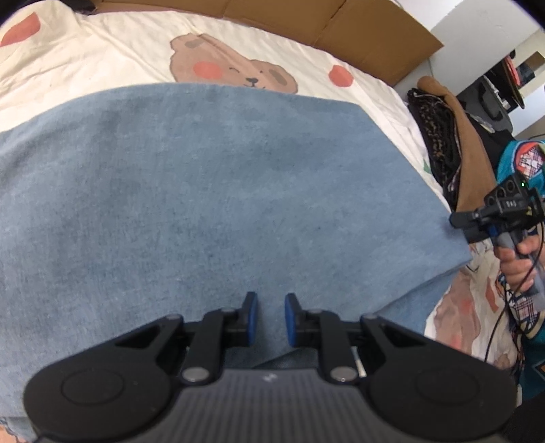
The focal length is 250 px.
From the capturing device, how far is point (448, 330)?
0.29 m

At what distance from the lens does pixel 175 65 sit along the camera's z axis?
0.25 metres

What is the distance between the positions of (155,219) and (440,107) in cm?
61.9

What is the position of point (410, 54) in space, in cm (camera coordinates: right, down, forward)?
(34.9, -45.8, 41.8)

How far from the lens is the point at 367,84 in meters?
0.45

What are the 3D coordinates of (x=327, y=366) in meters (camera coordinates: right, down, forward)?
(0.016, 0.036, 0.061)

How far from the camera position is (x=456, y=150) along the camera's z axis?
388 millimetres

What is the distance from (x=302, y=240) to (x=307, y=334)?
108mm

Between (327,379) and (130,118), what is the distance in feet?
0.69

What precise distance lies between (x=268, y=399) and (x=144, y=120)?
20.4 cm

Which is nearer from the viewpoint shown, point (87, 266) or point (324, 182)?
point (87, 266)

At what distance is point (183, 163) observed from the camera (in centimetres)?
17.5

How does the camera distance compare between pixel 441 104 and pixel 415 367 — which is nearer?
pixel 415 367

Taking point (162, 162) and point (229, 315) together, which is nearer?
point (229, 315)

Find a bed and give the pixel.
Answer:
(102, 44)

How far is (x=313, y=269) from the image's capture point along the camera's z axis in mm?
185

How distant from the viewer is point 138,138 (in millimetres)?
162

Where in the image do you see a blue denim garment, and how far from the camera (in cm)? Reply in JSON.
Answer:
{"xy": [204, 190], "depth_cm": 17.6}

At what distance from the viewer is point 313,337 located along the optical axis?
93 millimetres
